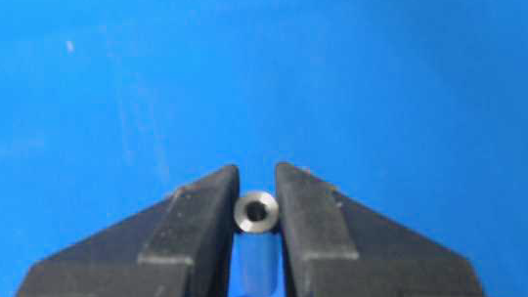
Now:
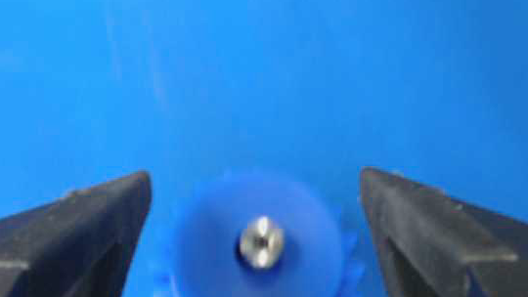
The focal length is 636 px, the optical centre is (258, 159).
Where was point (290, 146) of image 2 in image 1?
hidden
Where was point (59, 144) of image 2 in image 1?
[76, 221]
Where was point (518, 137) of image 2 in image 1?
[476, 217]
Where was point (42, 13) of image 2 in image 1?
[63, 102]
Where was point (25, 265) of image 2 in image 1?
on the gripper
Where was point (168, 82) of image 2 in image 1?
[172, 166]
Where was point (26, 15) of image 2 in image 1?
[50, 104]
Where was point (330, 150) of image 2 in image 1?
hidden
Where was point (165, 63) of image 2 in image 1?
[170, 148]
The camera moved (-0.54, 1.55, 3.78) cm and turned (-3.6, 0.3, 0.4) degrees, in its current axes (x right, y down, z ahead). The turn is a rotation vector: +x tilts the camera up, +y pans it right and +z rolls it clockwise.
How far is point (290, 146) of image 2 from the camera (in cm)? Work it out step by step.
In image 1: hidden, so can't triangulate
Depth by eye ≈ 23.9 cm
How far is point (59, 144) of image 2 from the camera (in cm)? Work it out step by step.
In image 1: (76, 221)
Lens distortion: small
Corrected for the turn = (76, 221) rotated by (3.6, -0.3, -0.4) degrees = (73, 182)
Disparity in y = 182 − 144 = 38 px
Pixels from centre = 182 − 159 = 23 px
Depth = (focal length × move down − pixels from centre × move ahead) ÷ disparity = (636 × 1.55 − 23 × 3.78) ÷ 38 = (985.8 − 86.94) ÷ 38 = 898.86 ÷ 38 = 23.7 cm
